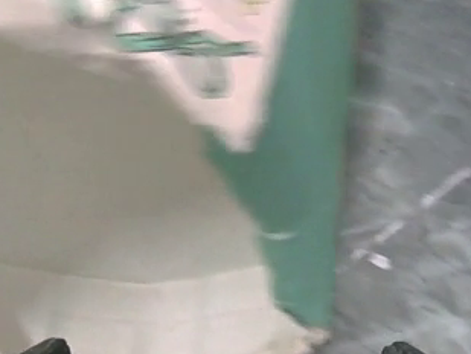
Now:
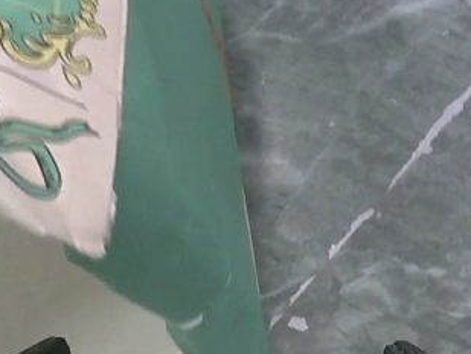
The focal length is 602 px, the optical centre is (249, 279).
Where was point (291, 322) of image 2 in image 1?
[374, 259]
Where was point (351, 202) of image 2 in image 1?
[453, 158]
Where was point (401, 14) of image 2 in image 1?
out of view
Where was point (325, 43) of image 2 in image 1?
[458, 6]
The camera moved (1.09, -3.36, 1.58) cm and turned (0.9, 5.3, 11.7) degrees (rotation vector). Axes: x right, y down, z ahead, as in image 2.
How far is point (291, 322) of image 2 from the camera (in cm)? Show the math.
In image 1: (374, 259)
Lens distortion: small
With the camera's turn undone = (374, 259) rotated by (-0.9, -5.3, -11.7) degrees = (312, 250)
Parallax in y = 250 - 322 = -72 px
Pixels from centre = 250 - 279 = -29 px
Depth = (focal length · move down - pixels from centre · move ahead) / parallax = (602 · (-3.36) - (-29) · 1.58) / (-72) = (-2022.72 - (-45.82)) / (-72) = -1976.9 / (-72) = 27.5 cm
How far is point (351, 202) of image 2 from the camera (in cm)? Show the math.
In image 1: (453, 158)
Lens distortion: small
With the camera's turn undone = (453, 158) rotated by (-0.9, -5.3, -11.7) degrees = (366, 138)
Parallax in y = 138 - 202 = -64 px
Pixels from centre = 138 - 279 = -141 px
Depth = (focal length · move down - pixels from centre · move ahead) / parallax = (602 · (-3.36) - (-141) · 1.58) / (-64) = (-2022.72 - (-222.78)) / (-64) = -1799.94 / (-64) = 28.1 cm
